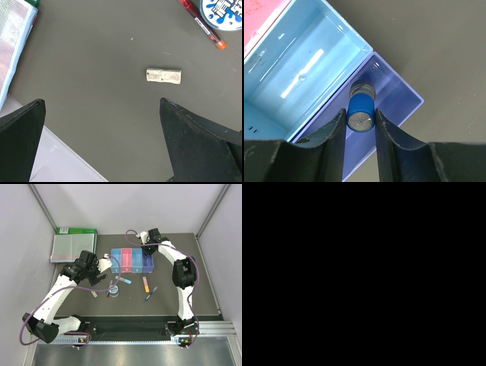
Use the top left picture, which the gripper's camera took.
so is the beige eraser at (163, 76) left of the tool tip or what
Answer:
No.
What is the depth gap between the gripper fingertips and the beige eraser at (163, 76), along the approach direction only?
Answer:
Along the gripper's pointing direction, the beige eraser at (163, 76) lies ahead of the fingertips by 129 mm.
